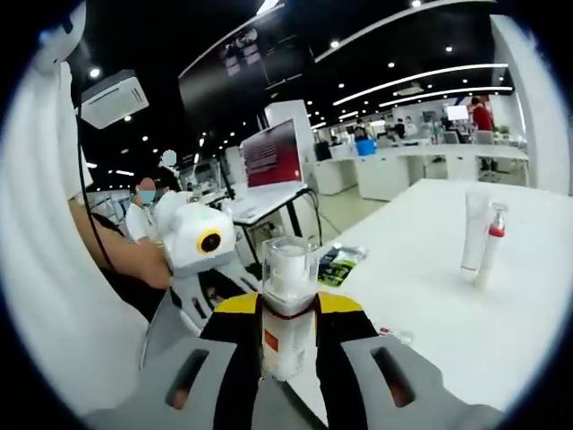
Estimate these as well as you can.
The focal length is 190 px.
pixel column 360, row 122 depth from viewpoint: 16.2 feet.
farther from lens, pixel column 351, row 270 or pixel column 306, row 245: Pixel column 351, row 270.
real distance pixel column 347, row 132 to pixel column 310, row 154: 5.6 feet.
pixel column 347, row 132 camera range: 16.4 feet.
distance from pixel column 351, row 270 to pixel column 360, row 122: 18.7 feet.
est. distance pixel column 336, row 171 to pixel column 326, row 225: 5.1 feet.
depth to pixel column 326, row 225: 8.3 feet.
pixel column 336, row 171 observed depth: 12.0 feet.
